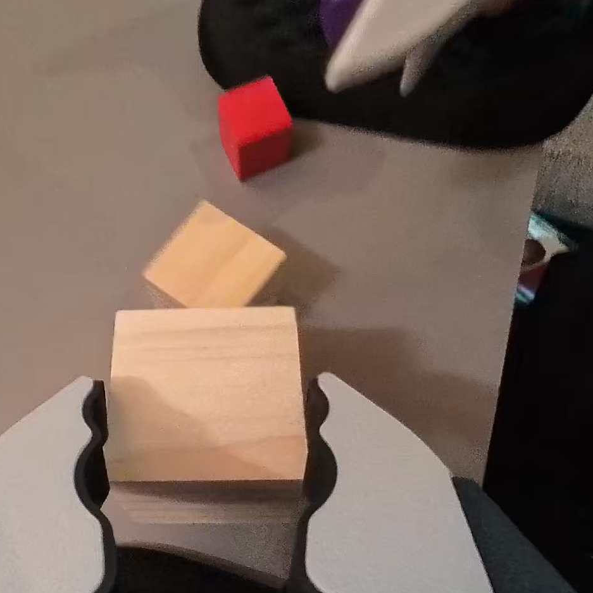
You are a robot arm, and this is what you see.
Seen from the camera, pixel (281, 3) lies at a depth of 276 mm.
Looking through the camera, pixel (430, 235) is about 254 mm away.
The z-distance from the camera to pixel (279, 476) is 119 mm.
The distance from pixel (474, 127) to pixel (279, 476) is 200 mm.
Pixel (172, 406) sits 124 mm from the camera.
